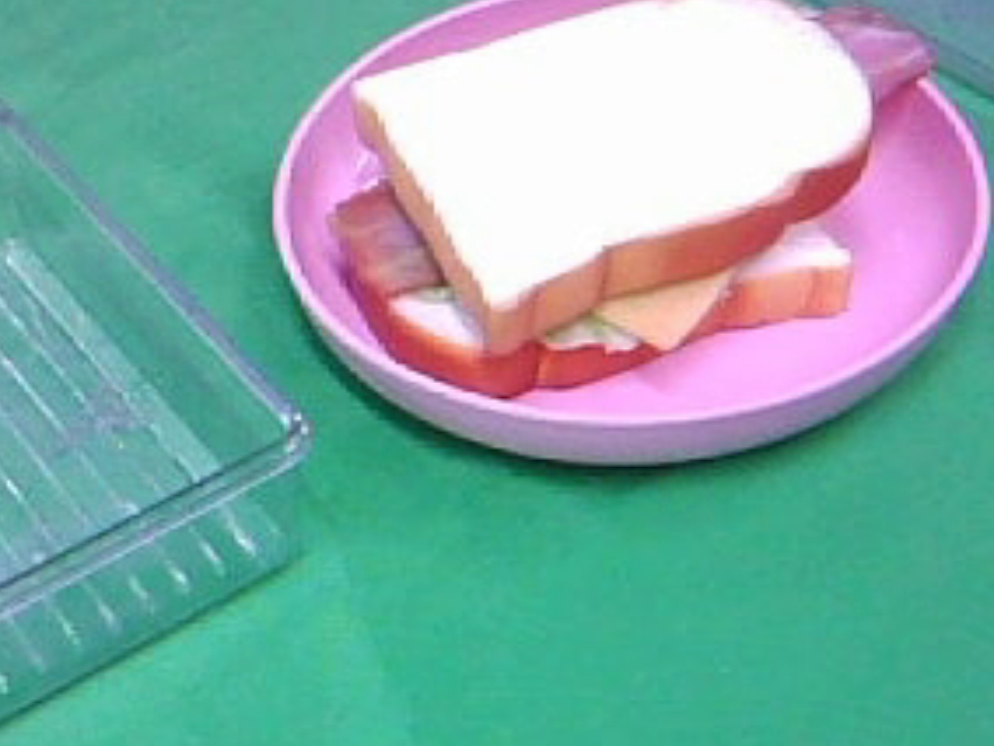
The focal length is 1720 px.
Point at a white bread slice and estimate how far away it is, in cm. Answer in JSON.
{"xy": [614, 152], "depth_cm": 49.7}
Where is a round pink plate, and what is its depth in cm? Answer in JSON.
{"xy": [740, 390], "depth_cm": 49.7}
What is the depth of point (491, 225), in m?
0.482
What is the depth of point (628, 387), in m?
0.499
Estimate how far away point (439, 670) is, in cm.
44.6
